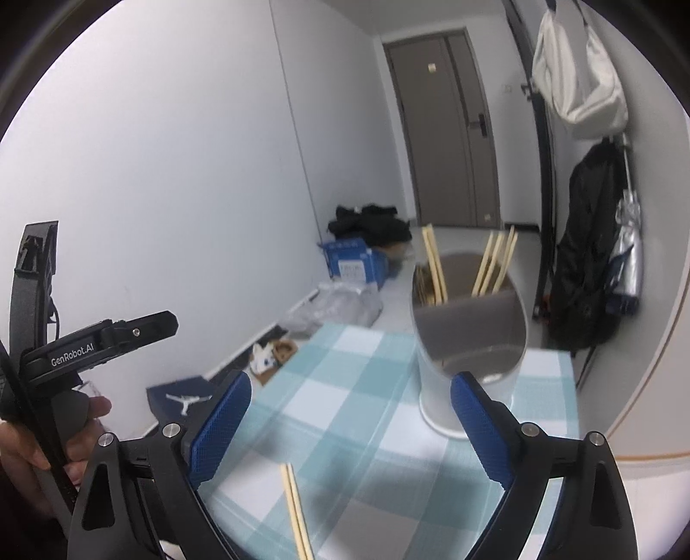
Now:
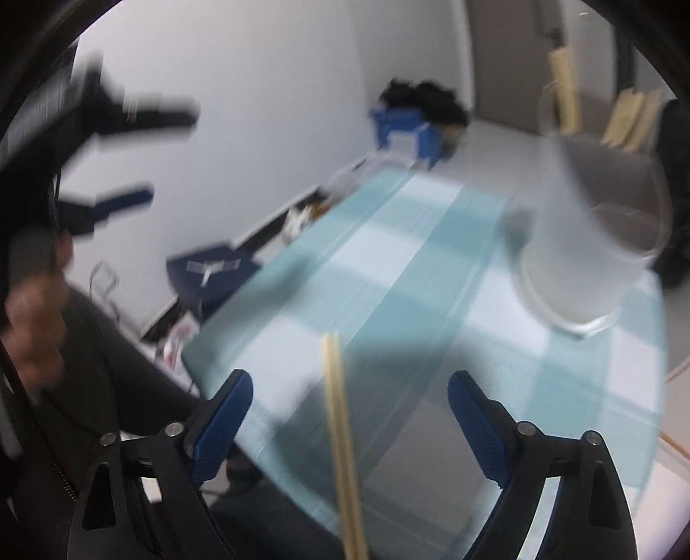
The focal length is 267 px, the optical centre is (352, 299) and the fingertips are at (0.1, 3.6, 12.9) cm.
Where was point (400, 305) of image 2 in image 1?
[333, 441]
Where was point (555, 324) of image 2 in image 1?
[451, 436]
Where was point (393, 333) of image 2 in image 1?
[328, 460]
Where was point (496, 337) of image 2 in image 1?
[403, 455]
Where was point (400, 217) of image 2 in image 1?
[334, 370]
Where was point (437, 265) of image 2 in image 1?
[361, 406]
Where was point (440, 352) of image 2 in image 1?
[362, 471]
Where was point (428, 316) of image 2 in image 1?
[353, 446]
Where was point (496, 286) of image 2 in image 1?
[405, 415]
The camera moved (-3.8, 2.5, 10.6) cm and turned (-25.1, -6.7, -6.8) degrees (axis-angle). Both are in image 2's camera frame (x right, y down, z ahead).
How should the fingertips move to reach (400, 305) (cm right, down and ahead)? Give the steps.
In image 1: (333, 441)
Lens distortion: too large to triangulate
Depth ~ 22.0 cm
Right of the camera = (x - centre x) * depth / focal length = (400 - 352) * 22.0 / 267 = 4.0 cm
Down from the camera = (y - centre y) * depth / focal length = (305 - 299) * 22.0 / 267 = 0.5 cm
Offset = (right, down, depth) - fingertips = (4.0, 0.5, 22.0) - (0.1, 3.6, 12.9) = (3.9, -3.1, 9.1) cm
Would the fingertips close on that exact spot? no
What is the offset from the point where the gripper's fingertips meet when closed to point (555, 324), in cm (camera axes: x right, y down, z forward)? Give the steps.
In image 1: (451, 436)
Lens distortion: too large to triangulate
Depth ~ 17.3 cm
Right of the camera ~ 16.8 cm
Down from the camera ~ 2.1 cm
Offset = (right, down, depth) - fingertips = (16.8, 2.1, 17.3) - (0.1, 3.6, 12.9) = (16.7, -1.5, 4.4) cm
Would the fingertips close on that exact spot? no
